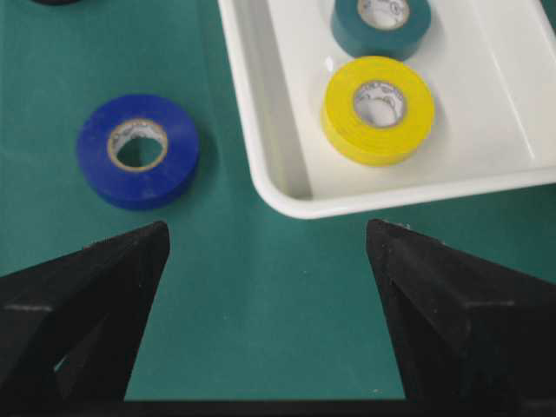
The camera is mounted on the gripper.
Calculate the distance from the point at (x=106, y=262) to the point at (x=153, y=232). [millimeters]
~27 mm
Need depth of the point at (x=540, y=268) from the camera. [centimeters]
~36.1 cm
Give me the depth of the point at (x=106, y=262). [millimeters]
~114 mm
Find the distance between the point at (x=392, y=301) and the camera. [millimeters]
~133 mm
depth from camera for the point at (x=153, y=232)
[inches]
~5.5 in
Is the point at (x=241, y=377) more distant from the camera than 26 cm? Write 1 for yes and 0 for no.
1
